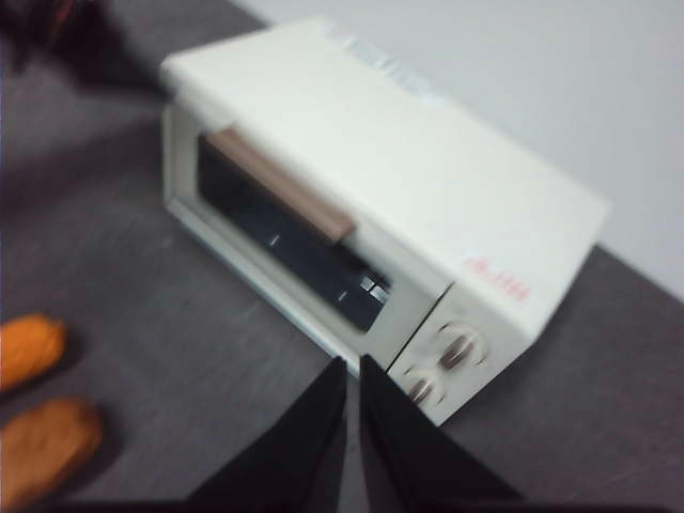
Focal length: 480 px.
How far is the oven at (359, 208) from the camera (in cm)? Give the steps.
Real size ≈ 35.2 cm
Endpoints: (170, 86), (543, 327)
Size in pixels = sqrt((543 - 170)^2 + (327 - 86)^2) = 444 px
Distance = focal length * real size / size in pixels = 480 * 35.2 / 444 = 38.1 cm
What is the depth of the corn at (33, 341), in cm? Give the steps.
Real size ≈ 5.0 cm
Endpoints: (33, 314), (33, 376)
Size in pixels = 376 - 314 = 62 px
Distance = focal length * real size / size in pixels = 480 * 5.0 / 62 = 38.7 cm
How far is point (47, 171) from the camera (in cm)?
53.9
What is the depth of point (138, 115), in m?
0.639
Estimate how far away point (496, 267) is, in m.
0.343
